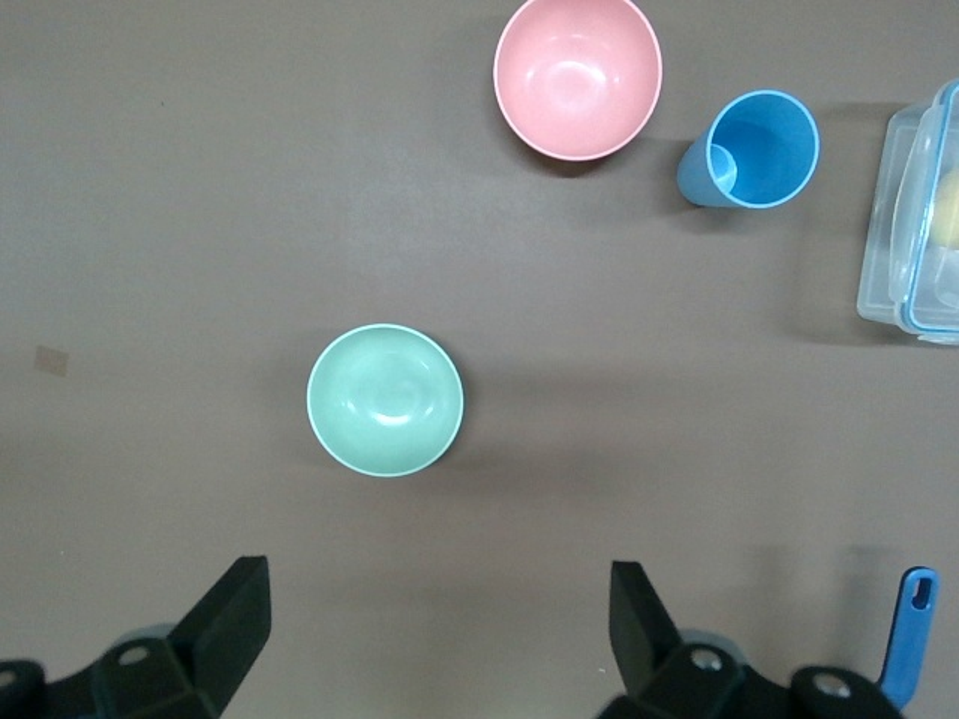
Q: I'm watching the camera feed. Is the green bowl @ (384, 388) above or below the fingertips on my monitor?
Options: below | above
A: above
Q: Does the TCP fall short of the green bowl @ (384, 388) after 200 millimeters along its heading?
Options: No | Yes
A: Yes
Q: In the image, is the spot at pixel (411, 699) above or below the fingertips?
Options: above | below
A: below
